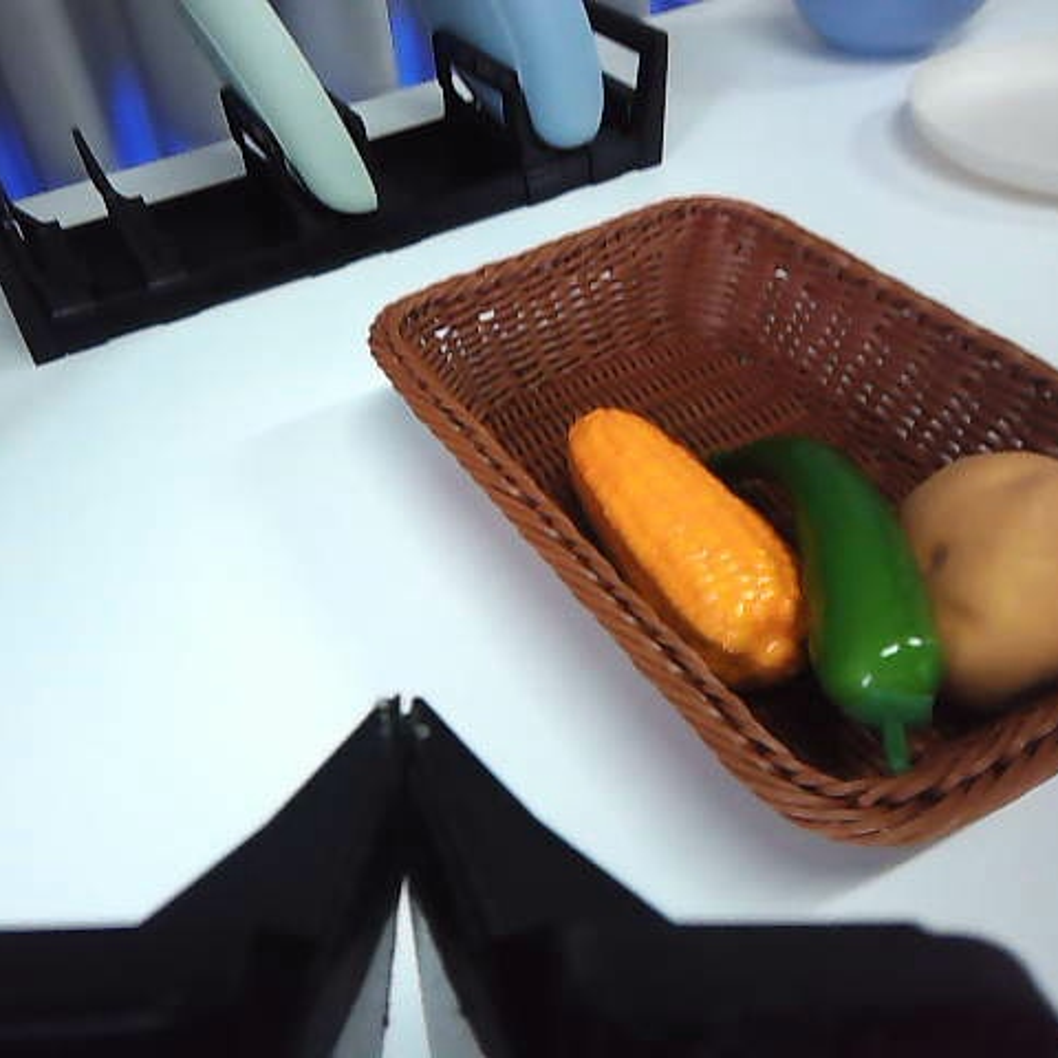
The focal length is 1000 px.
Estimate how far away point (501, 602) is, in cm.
39.0
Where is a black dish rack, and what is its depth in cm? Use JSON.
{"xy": [258, 247], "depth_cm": 57.6}
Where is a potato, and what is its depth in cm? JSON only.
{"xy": [1008, 574], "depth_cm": 27.1}
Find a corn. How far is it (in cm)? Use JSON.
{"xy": [688, 541], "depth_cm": 31.6}
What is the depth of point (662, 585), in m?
0.32
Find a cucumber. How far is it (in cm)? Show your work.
Position in the image: (854, 583)
Opposite edges: (807, 615), (915, 563)
Span in pixels = √((915 - 807)² + (615 - 563)²) = 120 px
True span ≈ 3.2 cm
Distance = focal length × true span / span in pixels = 1000 × 3.2 / 120 = 26.7 cm
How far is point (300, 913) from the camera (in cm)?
7.9
